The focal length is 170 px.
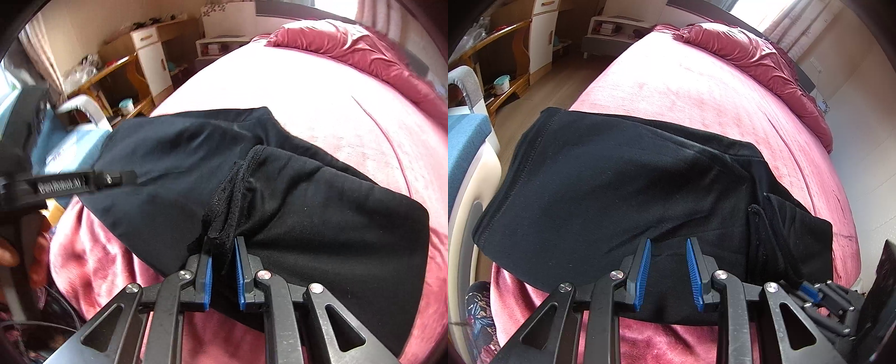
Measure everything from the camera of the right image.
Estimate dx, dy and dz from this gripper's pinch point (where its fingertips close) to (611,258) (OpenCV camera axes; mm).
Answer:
(-50, 22, 12)

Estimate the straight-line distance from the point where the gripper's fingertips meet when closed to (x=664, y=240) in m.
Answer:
0.04

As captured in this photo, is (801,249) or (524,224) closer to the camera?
(524,224)

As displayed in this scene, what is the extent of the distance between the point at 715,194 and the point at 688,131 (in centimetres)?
9.8

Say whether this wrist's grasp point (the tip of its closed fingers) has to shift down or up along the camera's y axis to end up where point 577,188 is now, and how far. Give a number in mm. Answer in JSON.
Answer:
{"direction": "up", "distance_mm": 42}

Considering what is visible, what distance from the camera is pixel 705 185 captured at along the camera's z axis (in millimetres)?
211

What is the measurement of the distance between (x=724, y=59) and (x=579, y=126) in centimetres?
97.4

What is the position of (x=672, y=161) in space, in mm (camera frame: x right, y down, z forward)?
(5, -41, 205)

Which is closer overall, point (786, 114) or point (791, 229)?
point (791, 229)

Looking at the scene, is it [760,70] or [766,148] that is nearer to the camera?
[766,148]

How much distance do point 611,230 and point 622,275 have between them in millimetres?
84

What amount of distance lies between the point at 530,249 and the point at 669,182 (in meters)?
0.16

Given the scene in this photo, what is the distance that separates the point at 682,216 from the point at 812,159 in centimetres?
72.5

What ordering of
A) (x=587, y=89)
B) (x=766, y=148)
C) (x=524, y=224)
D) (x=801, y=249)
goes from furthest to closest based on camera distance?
(x=766, y=148) → (x=587, y=89) → (x=801, y=249) → (x=524, y=224)

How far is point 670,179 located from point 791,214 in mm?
200

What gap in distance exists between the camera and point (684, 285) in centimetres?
15.3

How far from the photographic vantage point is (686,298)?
147mm

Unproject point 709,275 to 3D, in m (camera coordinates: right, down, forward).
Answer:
(0.021, 0.040, 0.078)

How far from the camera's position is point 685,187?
0.651 ft

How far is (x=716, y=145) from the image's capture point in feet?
0.82

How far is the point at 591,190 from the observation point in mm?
160

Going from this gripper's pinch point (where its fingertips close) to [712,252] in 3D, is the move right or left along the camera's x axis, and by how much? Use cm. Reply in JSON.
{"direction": "right", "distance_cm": 4.9}

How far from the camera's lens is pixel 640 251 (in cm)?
10.0

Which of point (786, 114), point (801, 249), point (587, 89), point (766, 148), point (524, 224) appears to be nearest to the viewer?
point (524, 224)

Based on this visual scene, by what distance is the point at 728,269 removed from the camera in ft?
0.57

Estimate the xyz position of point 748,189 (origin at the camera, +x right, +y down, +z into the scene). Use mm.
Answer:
(120, -9, 236)

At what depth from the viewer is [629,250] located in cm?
15.1
